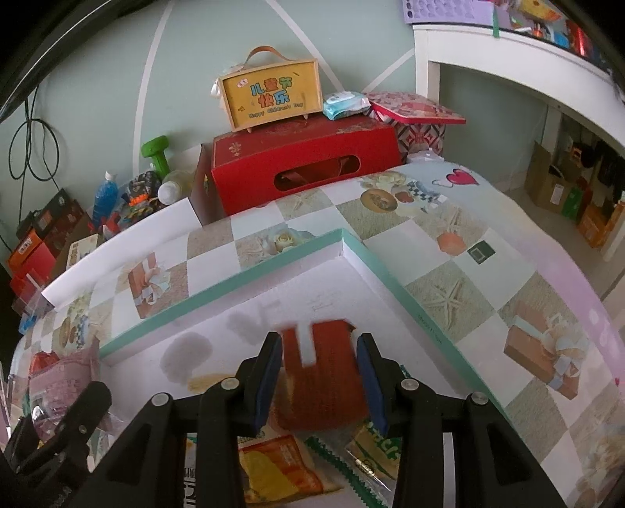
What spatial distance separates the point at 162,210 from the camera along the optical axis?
0.28 m

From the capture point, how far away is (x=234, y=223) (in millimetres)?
280

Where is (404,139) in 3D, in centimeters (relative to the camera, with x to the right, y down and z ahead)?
(19.3, -30.0, 44.3)

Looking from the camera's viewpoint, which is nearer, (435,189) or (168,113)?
(435,189)

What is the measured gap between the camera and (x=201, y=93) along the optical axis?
0.39 m

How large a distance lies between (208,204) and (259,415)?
378 mm

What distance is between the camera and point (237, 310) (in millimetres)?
203

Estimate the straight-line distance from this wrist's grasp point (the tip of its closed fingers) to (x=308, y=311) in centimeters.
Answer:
6.6

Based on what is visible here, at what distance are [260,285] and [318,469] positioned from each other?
154mm

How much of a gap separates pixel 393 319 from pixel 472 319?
0.07m

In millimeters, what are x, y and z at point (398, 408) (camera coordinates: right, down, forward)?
(28, 45, 69)

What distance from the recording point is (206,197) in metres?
0.37

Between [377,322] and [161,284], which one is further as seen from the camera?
[161,284]

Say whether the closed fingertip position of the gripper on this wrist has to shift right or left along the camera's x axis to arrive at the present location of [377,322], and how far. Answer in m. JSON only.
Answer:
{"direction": "right", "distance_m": 0.046}

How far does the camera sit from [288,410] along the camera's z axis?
0.12 meters

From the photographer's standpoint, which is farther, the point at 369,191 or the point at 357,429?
the point at 369,191

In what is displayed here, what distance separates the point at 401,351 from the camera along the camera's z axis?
0.16m

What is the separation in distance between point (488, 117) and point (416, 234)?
94.5 centimetres

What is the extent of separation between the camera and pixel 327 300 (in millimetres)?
199

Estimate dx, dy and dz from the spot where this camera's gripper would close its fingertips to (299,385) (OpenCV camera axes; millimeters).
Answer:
(-11, 28, 1)

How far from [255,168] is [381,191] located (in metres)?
0.20

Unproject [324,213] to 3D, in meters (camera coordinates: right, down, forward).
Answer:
(0.009, -0.072, 0.271)

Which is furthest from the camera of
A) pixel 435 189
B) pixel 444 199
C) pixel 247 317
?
pixel 435 189

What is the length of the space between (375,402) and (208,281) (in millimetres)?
206

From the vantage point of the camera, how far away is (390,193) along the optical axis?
0.28 meters

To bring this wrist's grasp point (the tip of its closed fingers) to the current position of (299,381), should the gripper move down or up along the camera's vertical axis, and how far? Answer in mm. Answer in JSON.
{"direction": "down", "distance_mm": 26}

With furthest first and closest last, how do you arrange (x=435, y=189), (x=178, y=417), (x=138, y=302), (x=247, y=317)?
1. (x=435, y=189)
2. (x=138, y=302)
3. (x=247, y=317)
4. (x=178, y=417)
